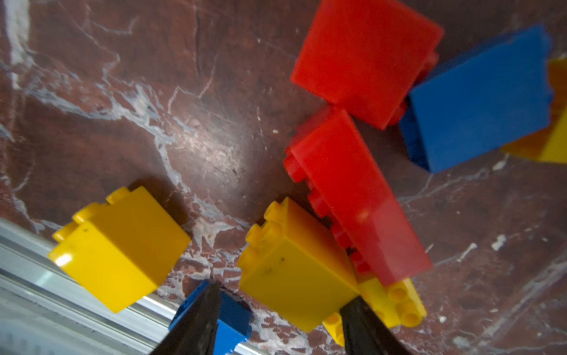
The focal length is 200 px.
**With y measured upward from the image's bottom edge, which of the yellow brick at x=294, y=270 or the long red brick at x=353, y=197 comes first when sorting by y ascending?**
The yellow brick

**To get the blue brick at x=233, y=319 sharp after focusing on the yellow brick at x=294, y=270, would the focus have to move farther out?**
Yes

**Would the blue brick at x=233, y=319 need a longer hook than the yellow brick at x=294, y=270 to pull it in to the camera?**
Yes

**Going to the long red brick at x=353, y=197 after the blue brick at x=233, y=319, would the gripper head right or left?**
Right

